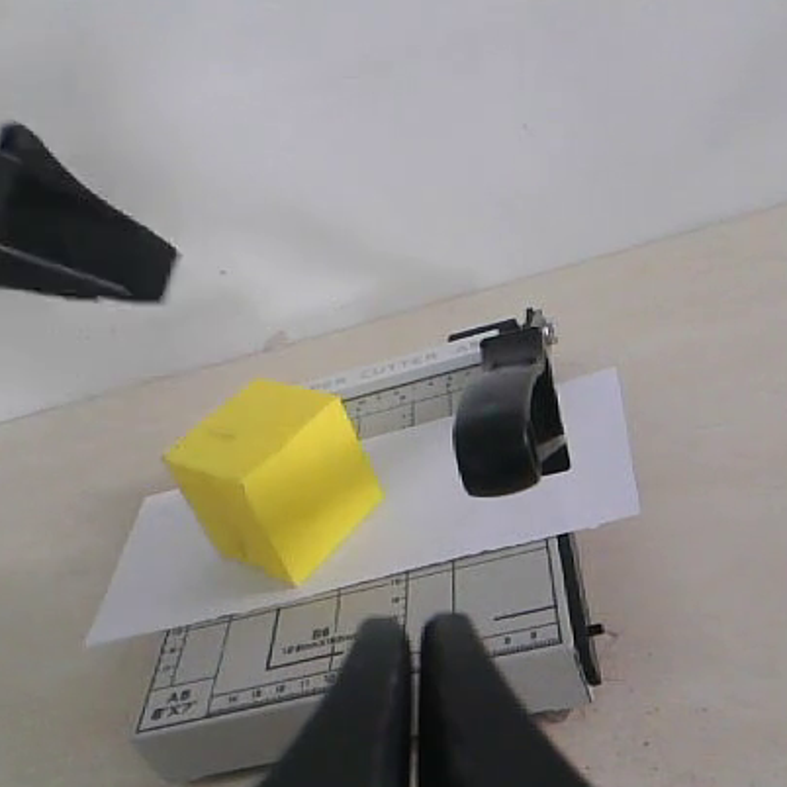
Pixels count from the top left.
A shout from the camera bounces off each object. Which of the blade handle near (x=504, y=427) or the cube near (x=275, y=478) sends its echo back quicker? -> the blade handle
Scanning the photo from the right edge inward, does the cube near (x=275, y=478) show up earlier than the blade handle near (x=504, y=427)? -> no
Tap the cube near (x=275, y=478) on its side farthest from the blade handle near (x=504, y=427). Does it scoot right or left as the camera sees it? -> right
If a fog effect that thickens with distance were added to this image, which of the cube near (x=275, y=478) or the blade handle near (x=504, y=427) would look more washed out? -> the cube
